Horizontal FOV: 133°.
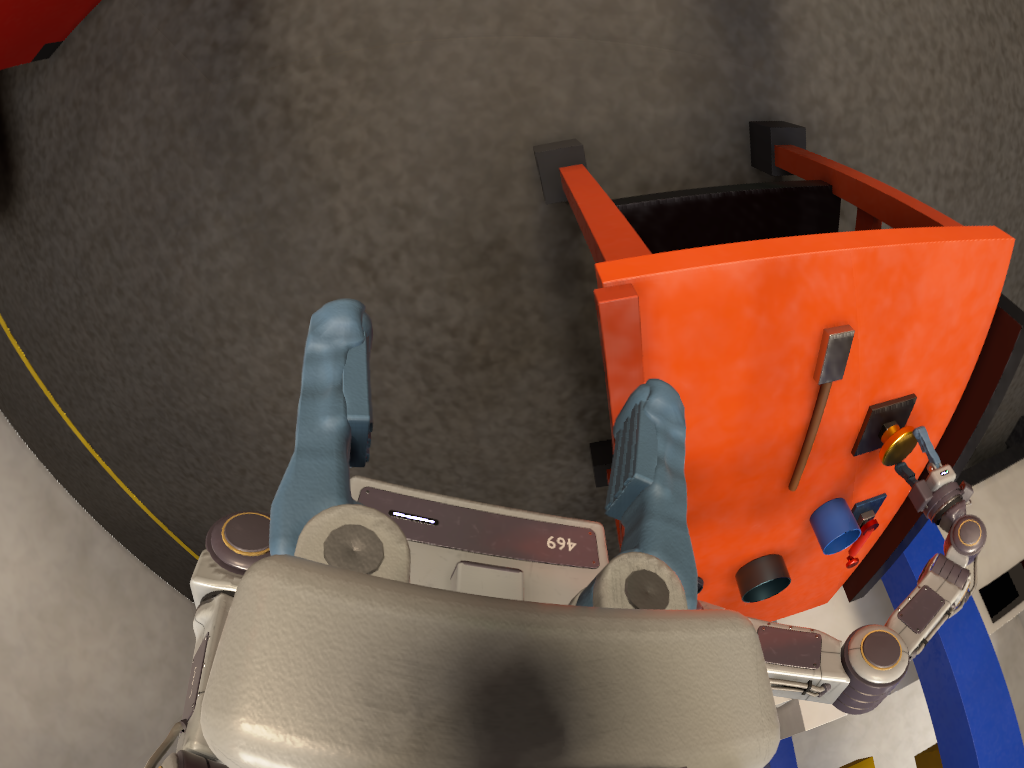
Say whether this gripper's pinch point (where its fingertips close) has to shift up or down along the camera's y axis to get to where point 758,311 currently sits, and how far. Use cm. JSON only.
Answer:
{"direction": "up", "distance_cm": 7.7}

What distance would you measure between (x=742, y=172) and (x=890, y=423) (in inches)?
35.08

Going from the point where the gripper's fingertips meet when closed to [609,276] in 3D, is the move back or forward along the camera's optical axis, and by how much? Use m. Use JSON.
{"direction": "forward", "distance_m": 0.309}

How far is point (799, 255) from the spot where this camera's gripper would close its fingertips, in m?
0.44

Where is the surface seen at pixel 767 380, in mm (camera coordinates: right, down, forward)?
(326, -4, 501)

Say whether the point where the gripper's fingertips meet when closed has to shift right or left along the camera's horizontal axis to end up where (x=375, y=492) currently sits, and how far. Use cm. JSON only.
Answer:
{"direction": "left", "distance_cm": 13.9}

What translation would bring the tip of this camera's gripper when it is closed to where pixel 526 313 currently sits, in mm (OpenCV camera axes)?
(49, -223, 1288)

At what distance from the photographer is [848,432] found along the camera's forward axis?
0.57 meters

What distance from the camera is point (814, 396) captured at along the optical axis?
1.701 feet

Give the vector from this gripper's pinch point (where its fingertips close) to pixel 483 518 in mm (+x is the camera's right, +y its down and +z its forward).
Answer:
(-28, 146, 330)

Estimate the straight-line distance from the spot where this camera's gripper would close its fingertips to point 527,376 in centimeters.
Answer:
144.9

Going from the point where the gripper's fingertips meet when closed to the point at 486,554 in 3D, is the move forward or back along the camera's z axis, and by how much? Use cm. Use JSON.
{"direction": "forward", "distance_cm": 29.8}

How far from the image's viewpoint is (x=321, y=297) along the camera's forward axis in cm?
136.4

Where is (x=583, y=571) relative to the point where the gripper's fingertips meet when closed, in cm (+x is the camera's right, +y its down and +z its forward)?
(7.8, 20.3, 31.4)

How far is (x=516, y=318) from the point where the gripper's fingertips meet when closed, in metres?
1.32

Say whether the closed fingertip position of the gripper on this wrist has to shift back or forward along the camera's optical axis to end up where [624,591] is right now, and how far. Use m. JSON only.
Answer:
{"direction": "back", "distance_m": 0.054}

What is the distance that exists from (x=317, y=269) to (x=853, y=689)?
61.77 inches

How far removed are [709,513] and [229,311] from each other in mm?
1617

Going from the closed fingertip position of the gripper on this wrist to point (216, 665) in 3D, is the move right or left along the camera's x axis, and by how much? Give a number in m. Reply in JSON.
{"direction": "left", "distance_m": 0.028}

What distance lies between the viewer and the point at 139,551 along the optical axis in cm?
281.3
